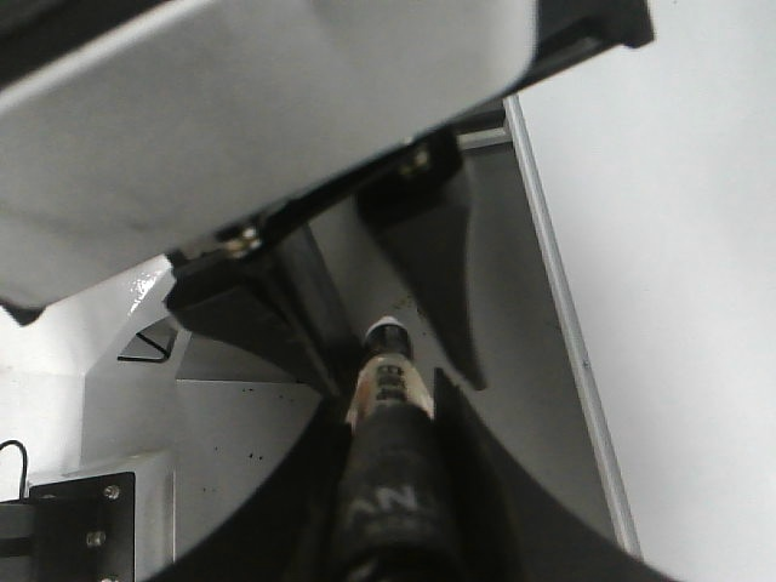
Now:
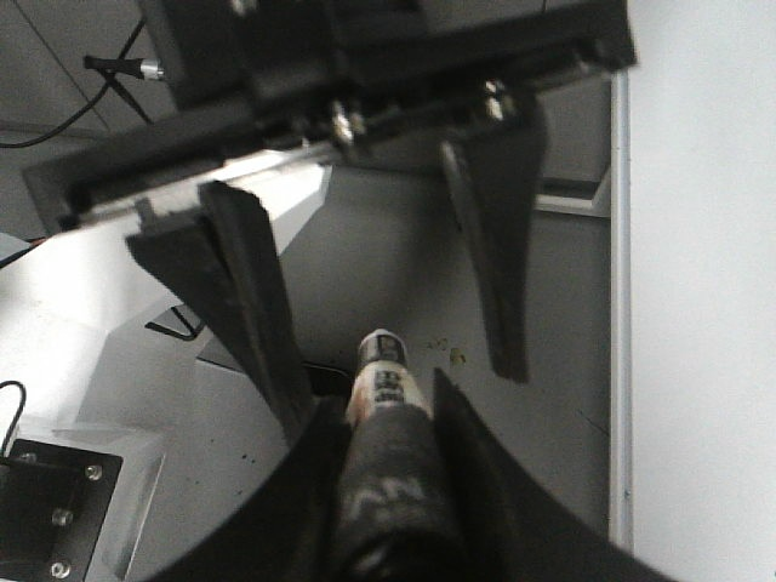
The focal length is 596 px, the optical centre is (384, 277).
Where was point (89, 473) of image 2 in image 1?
[107, 494]
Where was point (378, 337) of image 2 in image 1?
moved
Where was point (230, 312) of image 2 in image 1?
moved
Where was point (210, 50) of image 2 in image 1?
moved
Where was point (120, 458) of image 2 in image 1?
[132, 474]
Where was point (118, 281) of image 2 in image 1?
[78, 325]
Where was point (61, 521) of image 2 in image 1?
[96, 542]
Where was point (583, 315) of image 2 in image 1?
[526, 236]
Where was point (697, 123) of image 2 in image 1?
hidden
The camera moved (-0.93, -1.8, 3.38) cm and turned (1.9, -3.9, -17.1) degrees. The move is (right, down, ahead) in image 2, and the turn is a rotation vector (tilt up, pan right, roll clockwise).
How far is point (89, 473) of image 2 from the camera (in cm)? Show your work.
In image 1: (107, 494)
Lens distortion: small
Corrected for the turn = (107, 494) rotated by (-1.9, 3.9, 17.1) degrees = (99, 425)
Parallax in y = 425 - 473 = -48 px
Pixels from centre = 425 - 277 = 148 px
Depth = (focal length * move down - pixels from centre * move ahead) / parallax = (596 * (-1.8) - 148 * 3.38) / (-48) = (-1072.8 - 500.24) / (-48) = -1573.04 / (-48) = 32.8 cm
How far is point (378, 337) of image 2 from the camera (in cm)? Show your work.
In image 1: it moved, so can't triangulate
Depth by eye ≈ 16.1 cm
